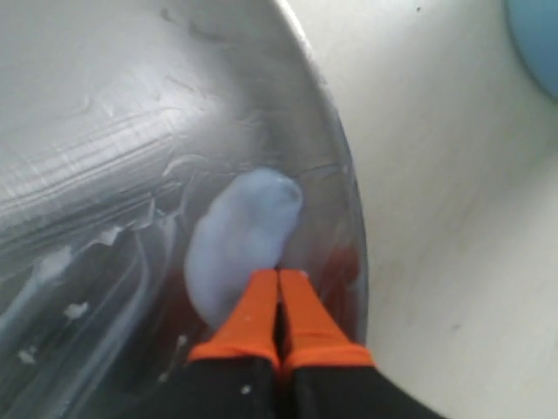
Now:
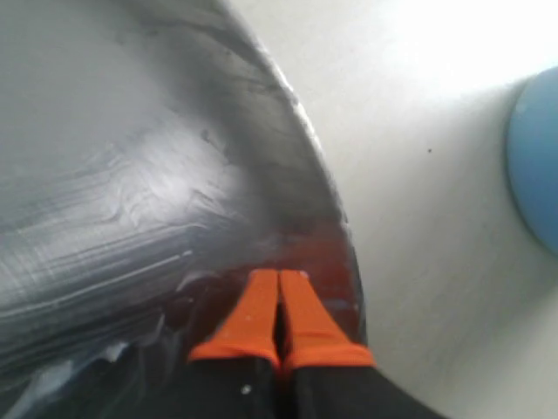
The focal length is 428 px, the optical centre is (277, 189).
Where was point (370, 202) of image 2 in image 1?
[358, 72]
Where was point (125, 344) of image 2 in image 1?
[120, 228]
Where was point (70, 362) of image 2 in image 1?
[68, 248]
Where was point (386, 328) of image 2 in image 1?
[387, 199]
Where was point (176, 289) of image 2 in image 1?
[163, 174]
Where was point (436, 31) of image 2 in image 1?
out of view
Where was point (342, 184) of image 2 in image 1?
[324, 56]
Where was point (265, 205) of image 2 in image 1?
[241, 83]
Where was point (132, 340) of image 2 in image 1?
[126, 224]
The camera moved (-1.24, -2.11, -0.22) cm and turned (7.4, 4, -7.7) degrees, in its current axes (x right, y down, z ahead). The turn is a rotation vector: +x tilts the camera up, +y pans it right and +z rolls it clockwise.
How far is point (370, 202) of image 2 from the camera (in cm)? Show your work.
In image 1: (358, 72)
Lens distortion: small
Without the rotation = (358, 72) rotated by (-7.4, -4, 7.7) degrees = (337, 140)
Parallax in y = 140 − 202 = -62 px
Pixels from centre = 140 − 189 = -49 px
Depth = (focal length × move down − pixels from centre × move ahead) / parallax = (428 × (-2.11) − (-49) × (-0.22)) / (-62) = (-903.08 − 10.78) / (-62) = -913.86 / (-62) = 14.7 cm
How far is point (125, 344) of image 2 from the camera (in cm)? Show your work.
In image 1: (120, 228)
Lens distortion: small
Without the rotation = (120, 228) rotated by (-7.4, -4, 7.7) degrees = (74, 262)
Parallax in y = 262 − 344 = -82 px
Pixels from centre = 262 − 189 = 73 px
Depth = (focal length × move down − pixels from centre × move ahead) / parallax = (428 × (-2.11) − 73 × (-0.22)) / (-82) = (-903.08 − (-16.06)) / (-82) = -887.02 / (-82) = 10.8 cm
